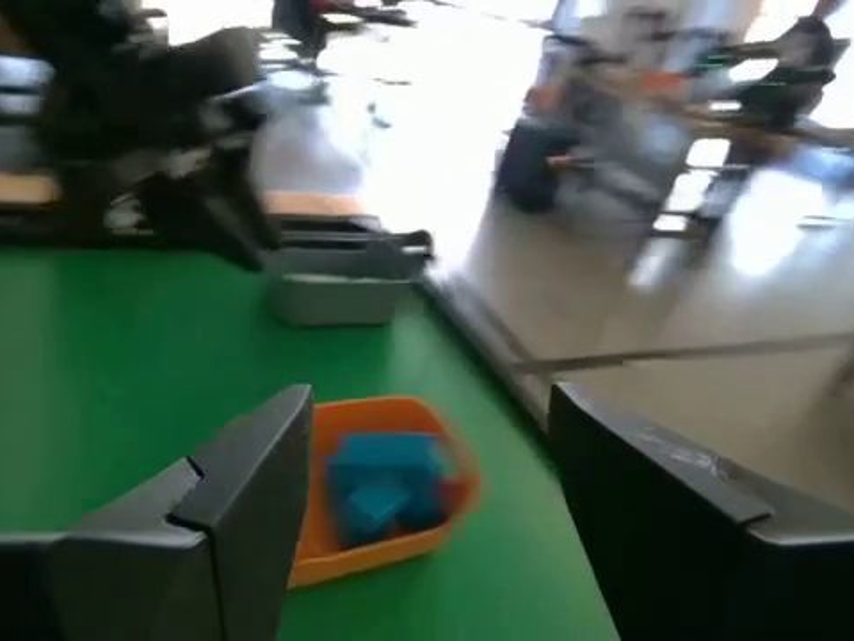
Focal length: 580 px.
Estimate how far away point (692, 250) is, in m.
3.73
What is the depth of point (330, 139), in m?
3.86
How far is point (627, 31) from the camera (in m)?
3.62
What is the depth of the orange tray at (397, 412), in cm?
39.8
